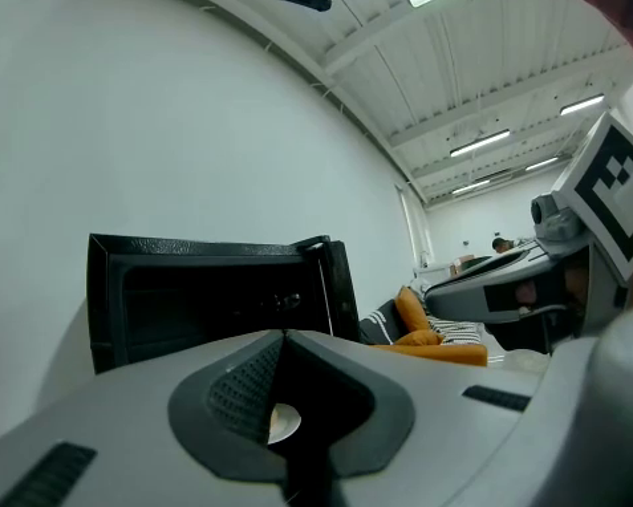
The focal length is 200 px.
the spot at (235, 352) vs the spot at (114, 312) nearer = The spot at (235, 352)
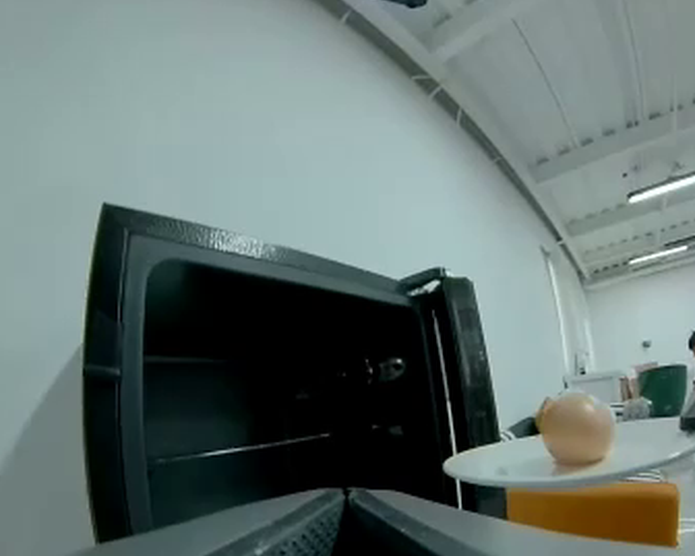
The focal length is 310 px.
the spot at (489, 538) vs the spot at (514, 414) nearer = The spot at (489, 538)
